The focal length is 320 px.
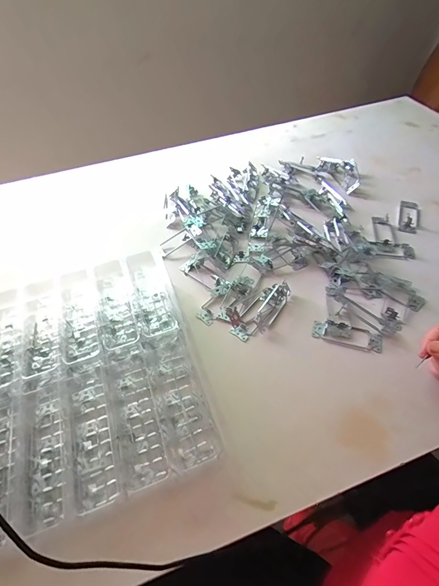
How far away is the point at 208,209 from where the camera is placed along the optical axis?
70.4 centimetres

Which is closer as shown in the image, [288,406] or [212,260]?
[288,406]

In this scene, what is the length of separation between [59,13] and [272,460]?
145.5 centimetres

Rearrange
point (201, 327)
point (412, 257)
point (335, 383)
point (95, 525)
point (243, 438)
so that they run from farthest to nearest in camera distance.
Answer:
point (412, 257)
point (201, 327)
point (335, 383)
point (243, 438)
point (95, 525)

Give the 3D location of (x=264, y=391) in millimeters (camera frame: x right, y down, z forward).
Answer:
(67, 147, 476)

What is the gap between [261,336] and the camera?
0.518 meters

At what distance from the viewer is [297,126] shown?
0.911m

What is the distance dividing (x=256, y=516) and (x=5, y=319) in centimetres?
44.8

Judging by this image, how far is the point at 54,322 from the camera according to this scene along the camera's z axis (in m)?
0.491

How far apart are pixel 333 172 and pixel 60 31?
106.9 centimetres

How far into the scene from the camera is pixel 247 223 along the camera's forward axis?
67.5 centimetres

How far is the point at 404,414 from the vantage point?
436mm

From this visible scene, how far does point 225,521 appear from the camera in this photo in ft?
1.213

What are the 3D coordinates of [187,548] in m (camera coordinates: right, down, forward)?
(-0.036, 0.284, 0.354)

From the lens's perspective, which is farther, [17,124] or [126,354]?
[17,124]

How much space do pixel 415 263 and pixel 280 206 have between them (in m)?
0.283

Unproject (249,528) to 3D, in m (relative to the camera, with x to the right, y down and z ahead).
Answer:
(0.035, 0.270, 0.366)

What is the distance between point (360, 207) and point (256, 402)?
0.515 meters

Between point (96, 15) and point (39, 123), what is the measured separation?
48.8 centimetres

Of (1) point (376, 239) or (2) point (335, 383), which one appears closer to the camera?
(2) point (335, 383)

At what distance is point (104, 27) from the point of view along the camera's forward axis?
3.567 ft

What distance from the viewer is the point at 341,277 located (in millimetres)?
565

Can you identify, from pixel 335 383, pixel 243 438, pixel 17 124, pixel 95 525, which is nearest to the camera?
pixel 95 525
